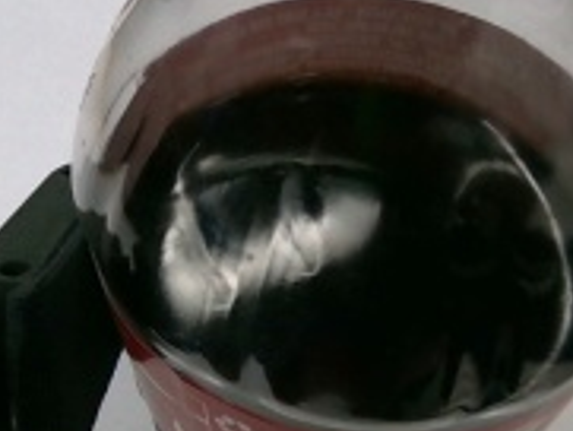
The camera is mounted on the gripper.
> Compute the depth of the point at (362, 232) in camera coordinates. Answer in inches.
2.4 inches
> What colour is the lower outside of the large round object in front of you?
Red
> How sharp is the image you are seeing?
Soft and somewhat blurry
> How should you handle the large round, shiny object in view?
Gently, keeping it level in case it spills
